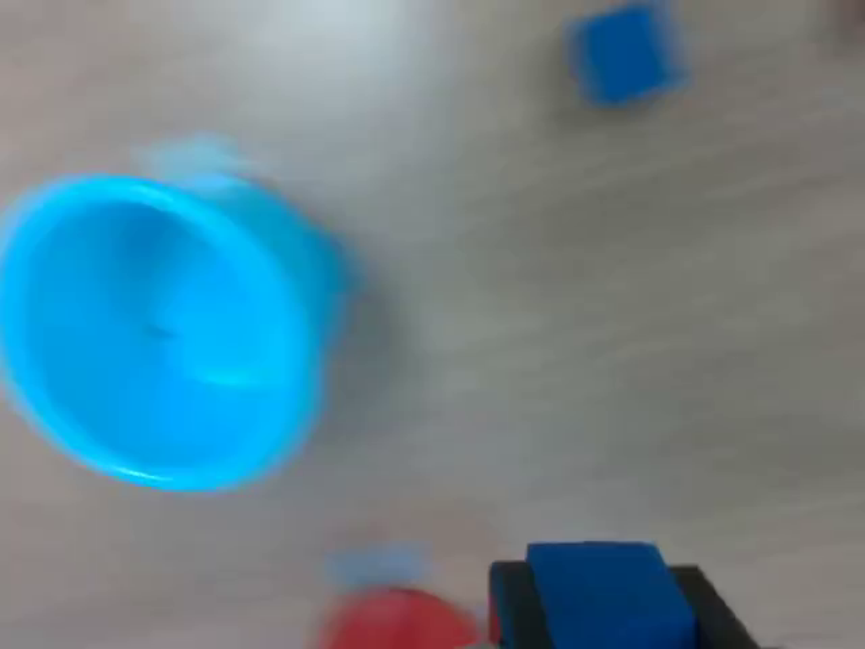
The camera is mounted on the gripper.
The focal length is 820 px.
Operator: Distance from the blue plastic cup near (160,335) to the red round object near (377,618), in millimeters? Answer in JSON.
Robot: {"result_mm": 143}
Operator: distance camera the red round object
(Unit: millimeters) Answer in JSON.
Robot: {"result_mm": 339}
